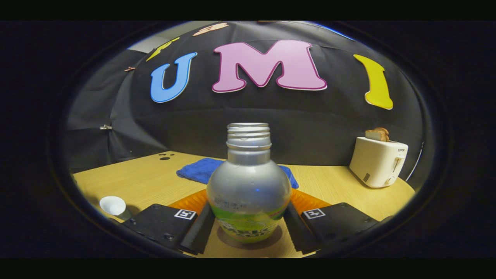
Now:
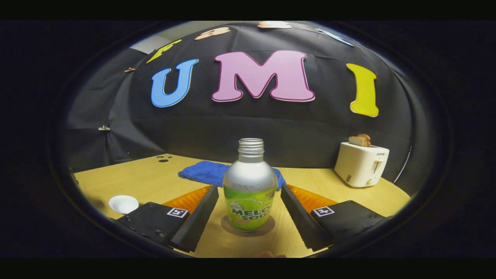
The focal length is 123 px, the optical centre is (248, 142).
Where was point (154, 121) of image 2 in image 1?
[155, 118]
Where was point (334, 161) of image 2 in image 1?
[349, 158]
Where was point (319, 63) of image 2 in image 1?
[326, 52]
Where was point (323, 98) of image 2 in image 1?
[336, 87]
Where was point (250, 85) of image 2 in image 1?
[253, 74]
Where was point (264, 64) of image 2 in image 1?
[268, 53]
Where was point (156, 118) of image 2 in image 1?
[157, 114]
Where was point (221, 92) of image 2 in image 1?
[221, 83]
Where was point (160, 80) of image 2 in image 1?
[159, 75]
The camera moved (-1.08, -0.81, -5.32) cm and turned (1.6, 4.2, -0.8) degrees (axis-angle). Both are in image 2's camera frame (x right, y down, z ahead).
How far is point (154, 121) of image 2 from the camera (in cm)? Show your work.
Same point in image 1: (155, 118)
Lens distortion: too large to triangulate
Estimated depth ≈ 51.5 cm
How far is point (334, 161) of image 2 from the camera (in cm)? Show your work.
Same point in image 1: (349, 158)
Lens distortion: too large to triangulate
Estimated depth ≈ 45.4 cm
